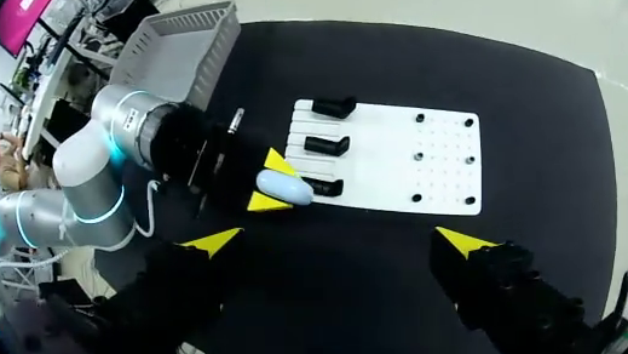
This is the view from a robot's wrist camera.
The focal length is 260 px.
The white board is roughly 15 centimeters across.
